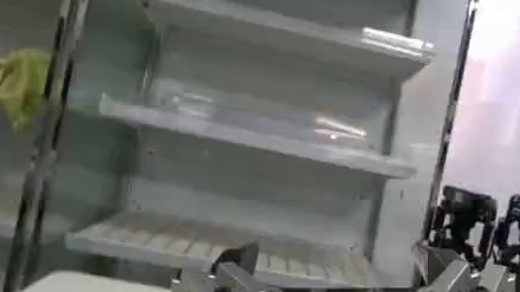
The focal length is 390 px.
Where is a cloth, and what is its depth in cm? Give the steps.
Pixel: (13, 92)
Edge pixels: (9, 118), (23, 50)
Size in pixels = sqrt((23 - 9)^2 + (118 - 50)^2) = 69 px
Physical size: about 17.9 cm
Distance from the camera = focal length * physical size / size in pixels = 390 * 17.9 / 69 = 101.2 cm
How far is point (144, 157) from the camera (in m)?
1.386
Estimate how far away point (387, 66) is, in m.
1.328
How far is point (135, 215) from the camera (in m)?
1.336
